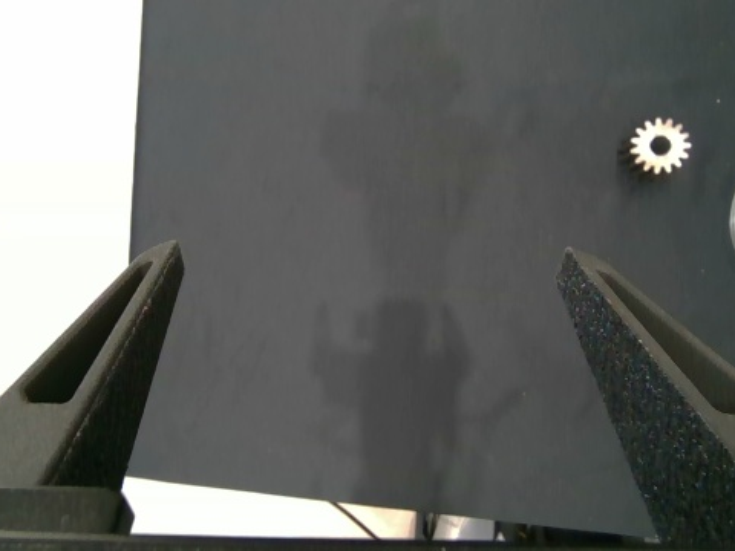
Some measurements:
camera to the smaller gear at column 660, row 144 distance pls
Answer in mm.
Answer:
379
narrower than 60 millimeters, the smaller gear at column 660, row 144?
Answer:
yes
